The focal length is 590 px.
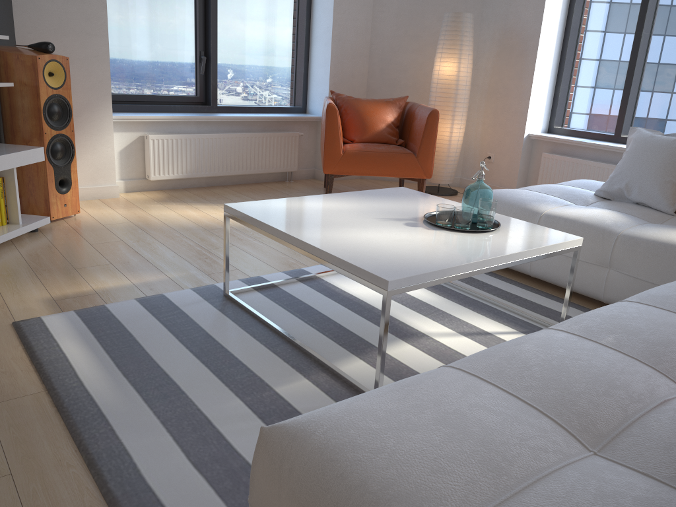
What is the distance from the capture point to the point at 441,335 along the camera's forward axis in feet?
8.06

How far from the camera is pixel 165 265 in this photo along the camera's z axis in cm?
309

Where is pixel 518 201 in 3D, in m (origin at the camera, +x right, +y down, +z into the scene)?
(0.98, -0.28, 3.18)

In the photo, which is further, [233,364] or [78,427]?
[233,364]

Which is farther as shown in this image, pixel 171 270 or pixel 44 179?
pixel 44 179

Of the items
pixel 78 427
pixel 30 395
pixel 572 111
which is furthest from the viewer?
pixel 572 111

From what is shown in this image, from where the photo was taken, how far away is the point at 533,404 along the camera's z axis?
3.95 feet

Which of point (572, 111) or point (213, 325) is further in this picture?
point (572, 111)

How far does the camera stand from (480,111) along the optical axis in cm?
545

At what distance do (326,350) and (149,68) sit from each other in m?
3.50

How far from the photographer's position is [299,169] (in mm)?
5583

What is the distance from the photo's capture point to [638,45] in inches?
181

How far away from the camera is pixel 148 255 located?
10.6 ft

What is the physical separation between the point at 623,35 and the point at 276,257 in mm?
3549

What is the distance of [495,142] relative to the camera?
5369 mm

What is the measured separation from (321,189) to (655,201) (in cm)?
281

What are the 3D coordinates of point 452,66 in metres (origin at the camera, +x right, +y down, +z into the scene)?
(0.97, -1.59, 4.97)

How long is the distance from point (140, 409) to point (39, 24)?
3.14m

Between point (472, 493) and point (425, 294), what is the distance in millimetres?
1985

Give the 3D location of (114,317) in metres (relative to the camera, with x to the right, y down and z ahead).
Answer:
(-0.92, 0.27, 2.41)

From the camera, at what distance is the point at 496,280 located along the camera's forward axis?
10.3 feet

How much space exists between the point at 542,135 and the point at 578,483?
4.52 m

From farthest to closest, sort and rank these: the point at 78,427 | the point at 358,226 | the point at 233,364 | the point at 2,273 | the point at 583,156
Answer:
1. the point at 583,156
2. the point at 2,273
3. the point at 358,226
4. the point at 233,364
5. the point at 78,427
